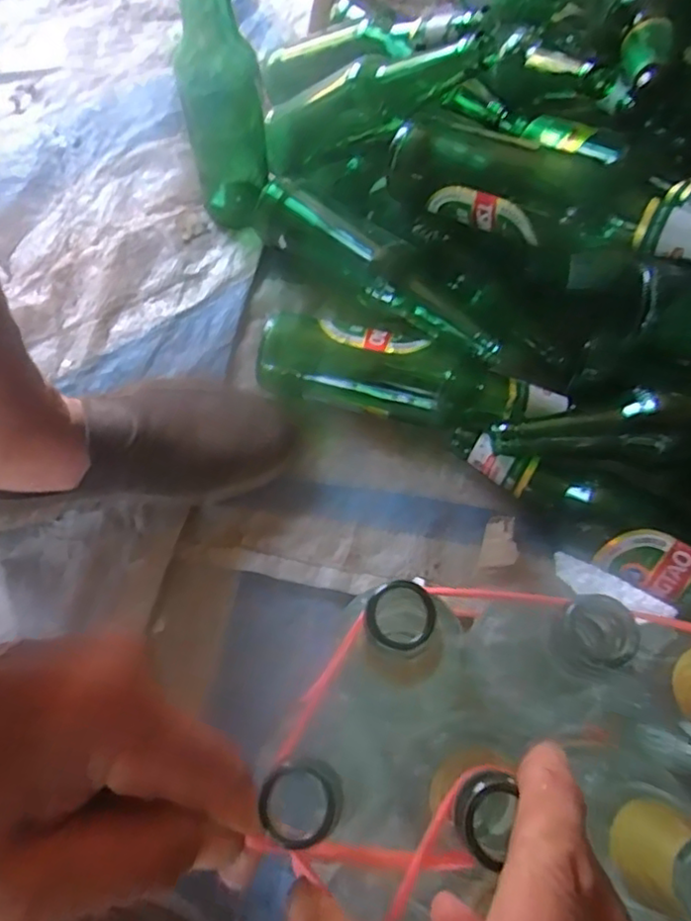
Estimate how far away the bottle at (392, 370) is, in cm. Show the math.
Edges: (258, 349), (567, 410)
True size ≈ 25.1 cm
Size in the image = sqrt((567 - 258)^2 + (410 - 349)^2) = 315 px
Focal length ≈ 650 px
Distance from the camera = focal length * true size / size in the image = 650 * 25.1 / 315 = 51.8 cm
